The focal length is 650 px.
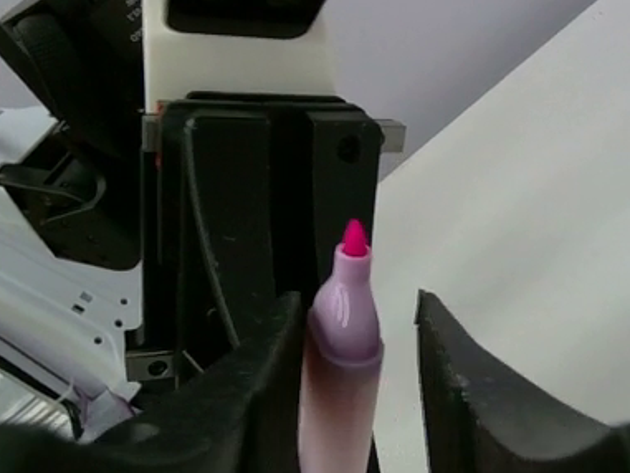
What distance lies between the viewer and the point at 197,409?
0.086 metres

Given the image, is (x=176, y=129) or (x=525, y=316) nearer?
(x=176, y=129)

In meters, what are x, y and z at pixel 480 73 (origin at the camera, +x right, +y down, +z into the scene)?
(0.212, -0.209, 0.809)

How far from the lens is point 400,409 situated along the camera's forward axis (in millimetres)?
513

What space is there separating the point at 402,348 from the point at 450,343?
18.04 inches

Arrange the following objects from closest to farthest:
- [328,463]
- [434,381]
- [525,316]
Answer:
[434,381] → [328,463] → [525,316]

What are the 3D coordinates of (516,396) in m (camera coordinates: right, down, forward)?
(0.028, 0.022, 0.087)

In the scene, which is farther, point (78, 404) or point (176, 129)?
point (78, 404)

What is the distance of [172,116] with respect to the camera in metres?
0.175

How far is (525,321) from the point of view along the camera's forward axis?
48.8 cm

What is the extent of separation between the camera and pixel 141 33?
235 mm

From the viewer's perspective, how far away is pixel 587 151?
1.866ft

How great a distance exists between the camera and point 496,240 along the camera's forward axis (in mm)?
570

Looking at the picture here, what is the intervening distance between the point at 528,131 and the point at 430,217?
0.135 meters

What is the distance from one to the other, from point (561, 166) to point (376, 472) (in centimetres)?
48.3

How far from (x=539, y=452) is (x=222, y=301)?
11.8 cm

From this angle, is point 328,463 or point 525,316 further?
point 525,316

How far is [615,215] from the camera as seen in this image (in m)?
0.497

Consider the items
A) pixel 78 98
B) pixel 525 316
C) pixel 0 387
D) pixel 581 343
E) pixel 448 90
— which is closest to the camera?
pixel 78 98

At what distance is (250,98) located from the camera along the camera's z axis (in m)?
0.194

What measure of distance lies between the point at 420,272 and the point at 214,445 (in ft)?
1.813

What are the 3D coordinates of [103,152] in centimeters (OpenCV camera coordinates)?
(-8.6, -3.4, 27.1)

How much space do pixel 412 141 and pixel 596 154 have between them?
301mm
